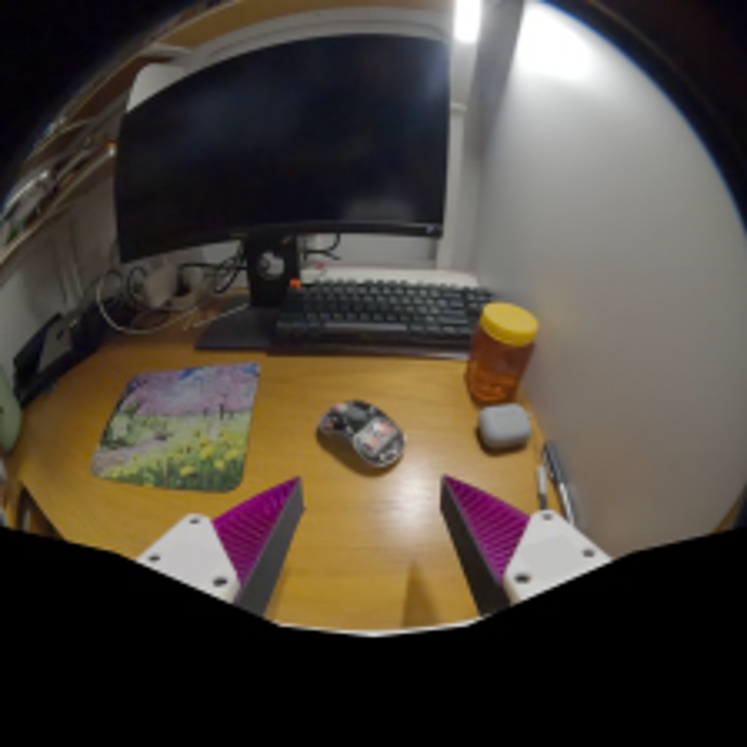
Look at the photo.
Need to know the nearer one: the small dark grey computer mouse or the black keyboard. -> the small dark grey computer mouse
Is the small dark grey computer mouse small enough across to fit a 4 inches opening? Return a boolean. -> true
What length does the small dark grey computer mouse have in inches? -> 3.4 inches
